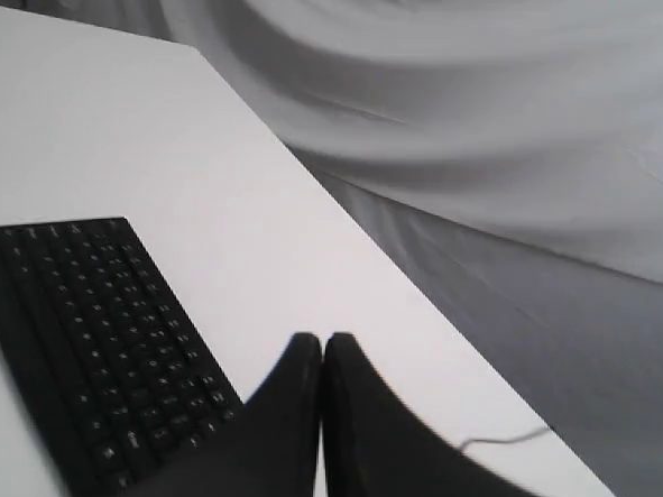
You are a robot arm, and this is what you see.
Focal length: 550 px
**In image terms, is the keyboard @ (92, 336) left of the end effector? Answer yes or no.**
Yes

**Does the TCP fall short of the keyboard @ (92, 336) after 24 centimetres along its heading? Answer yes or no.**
Yes

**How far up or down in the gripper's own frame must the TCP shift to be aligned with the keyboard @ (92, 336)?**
15.2 centimetres down

